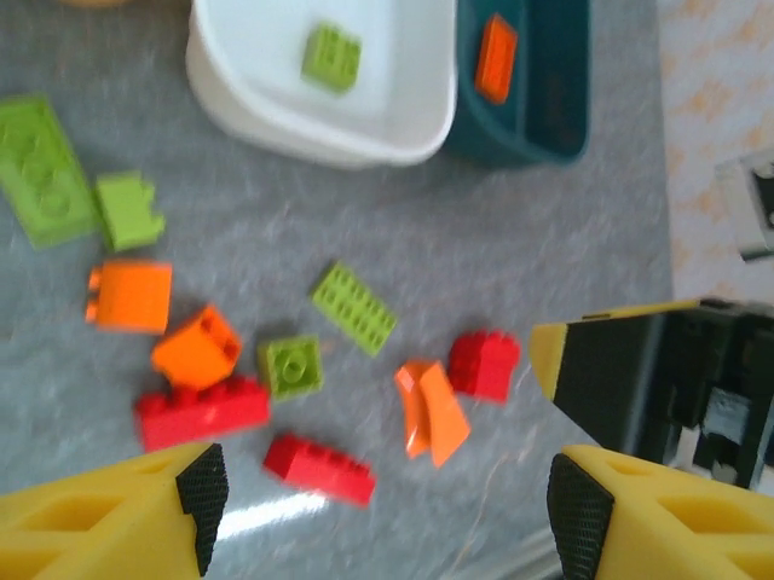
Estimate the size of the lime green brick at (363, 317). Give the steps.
True size ~ 6.2 cm
Opposite edges: (324, 278), (385, 340)
Size in pixels = sqrt((385 - 324)**2 + (340 - 278)**2) = 87 px
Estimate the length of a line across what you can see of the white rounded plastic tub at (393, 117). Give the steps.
True size ~ 16.2 cm
Opposite edges: (191, 83), (456, 83)
Size in pixels = 456 - 191 = 265 px
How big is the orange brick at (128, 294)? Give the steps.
True size ~ 3.4 cm
Opposite edges: (125, 331), (131, 259)
Size in pixels = sqrt((131 - 125)**2 + (331 - 259)**2) = 72 px
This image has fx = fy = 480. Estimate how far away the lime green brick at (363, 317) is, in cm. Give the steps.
Depth = focal length * true size / size in pixels = 480 * 6.2 / 87 = 34.2 cm
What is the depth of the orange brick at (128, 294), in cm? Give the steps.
Depth = focal length * true size / size in pixels = 480 * 3.4 / 72 = 22.7 cm
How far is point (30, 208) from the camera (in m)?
0.219
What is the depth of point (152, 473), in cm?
7.6
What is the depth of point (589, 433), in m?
0.194
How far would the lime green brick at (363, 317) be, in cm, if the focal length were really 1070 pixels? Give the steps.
Depth = focal length * true size / size in pixels = 1070 * 6.2 / 87 = 76.3 cm
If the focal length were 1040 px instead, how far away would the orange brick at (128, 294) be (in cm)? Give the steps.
Depth = focal length * true size / size in pixels = 1040 * 3.4 / 72 = 49.1 cm
